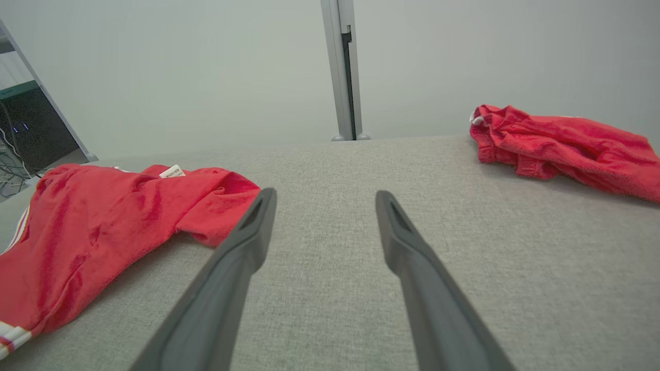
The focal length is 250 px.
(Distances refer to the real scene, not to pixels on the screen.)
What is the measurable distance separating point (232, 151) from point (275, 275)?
0.294m

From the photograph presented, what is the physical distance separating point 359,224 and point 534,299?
0.131 metres

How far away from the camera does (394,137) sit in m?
0.671

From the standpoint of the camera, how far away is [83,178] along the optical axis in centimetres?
23.3

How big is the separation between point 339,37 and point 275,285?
1.858 ft

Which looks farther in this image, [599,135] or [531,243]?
[599,135]

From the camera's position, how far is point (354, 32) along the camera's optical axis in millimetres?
556

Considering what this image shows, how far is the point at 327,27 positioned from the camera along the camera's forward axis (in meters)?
0.563

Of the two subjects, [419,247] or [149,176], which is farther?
[149,176]

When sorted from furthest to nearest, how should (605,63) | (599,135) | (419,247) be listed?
(605,63)
(599,135)
(419,247)

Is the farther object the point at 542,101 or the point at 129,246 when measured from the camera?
the point at 542,101

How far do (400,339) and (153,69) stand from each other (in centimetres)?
87.0

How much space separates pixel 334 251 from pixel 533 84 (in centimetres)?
62.4

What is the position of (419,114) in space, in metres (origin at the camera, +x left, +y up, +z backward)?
(-0.227, 0.170, -0.629)

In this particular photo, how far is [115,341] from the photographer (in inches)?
6.74

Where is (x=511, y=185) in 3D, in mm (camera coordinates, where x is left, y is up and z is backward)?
(-181, -3, -246)

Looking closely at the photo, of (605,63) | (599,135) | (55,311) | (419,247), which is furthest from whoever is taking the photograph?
(605,63)

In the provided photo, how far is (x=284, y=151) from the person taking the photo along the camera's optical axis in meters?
0.392

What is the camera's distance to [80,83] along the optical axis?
77.4 cm

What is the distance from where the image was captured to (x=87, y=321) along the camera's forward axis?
7.36 inches

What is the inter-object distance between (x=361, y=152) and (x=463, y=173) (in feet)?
0.438

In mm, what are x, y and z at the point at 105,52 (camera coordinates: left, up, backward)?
(638, 373, -695)

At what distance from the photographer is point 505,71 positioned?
1.773 feet
